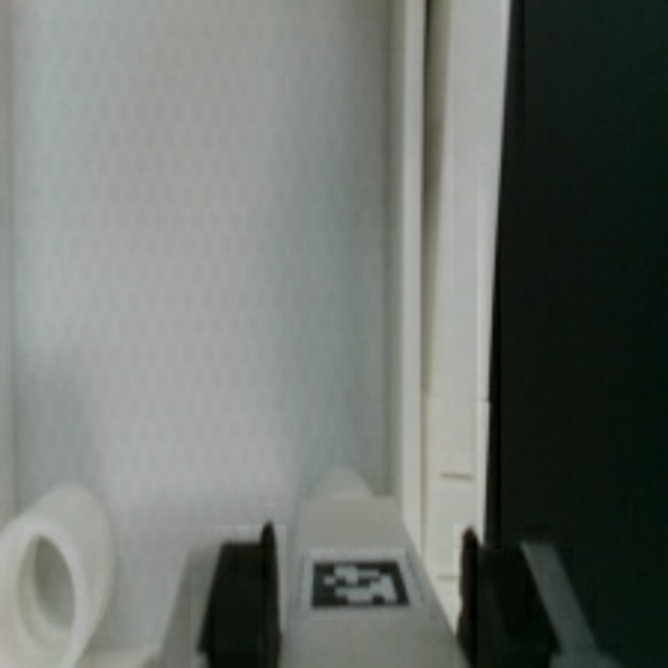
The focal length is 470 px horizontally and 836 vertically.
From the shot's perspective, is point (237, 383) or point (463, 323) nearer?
point (463, 323)

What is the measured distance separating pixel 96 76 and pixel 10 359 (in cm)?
6.5

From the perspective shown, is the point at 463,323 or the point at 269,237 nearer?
the point at 463,323

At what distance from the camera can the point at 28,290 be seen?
0.172 metres

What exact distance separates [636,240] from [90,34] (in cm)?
21.7

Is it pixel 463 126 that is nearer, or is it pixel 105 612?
pixel 463 126

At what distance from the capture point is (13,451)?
17.3cm

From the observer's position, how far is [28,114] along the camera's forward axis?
6.70 inches

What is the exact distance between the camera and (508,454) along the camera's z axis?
19.1 cm

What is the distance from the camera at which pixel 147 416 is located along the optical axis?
178 millimetres

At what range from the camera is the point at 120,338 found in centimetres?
17.6

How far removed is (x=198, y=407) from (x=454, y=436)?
95mm

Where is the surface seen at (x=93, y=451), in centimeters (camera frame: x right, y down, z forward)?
(-9.1, 2.6, 17.6)

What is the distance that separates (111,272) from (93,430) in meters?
0.034

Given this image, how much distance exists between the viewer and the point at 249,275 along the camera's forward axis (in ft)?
0.590

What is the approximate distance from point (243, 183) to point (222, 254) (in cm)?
1.7

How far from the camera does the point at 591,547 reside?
19.5cm

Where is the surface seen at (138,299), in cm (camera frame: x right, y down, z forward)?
(-7.5, -0.6, 17.6)

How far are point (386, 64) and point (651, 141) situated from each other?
0.367ft

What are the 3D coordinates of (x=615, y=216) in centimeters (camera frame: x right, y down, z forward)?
(11.3, -2.6, 19.4)

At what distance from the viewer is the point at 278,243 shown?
0.180 meters
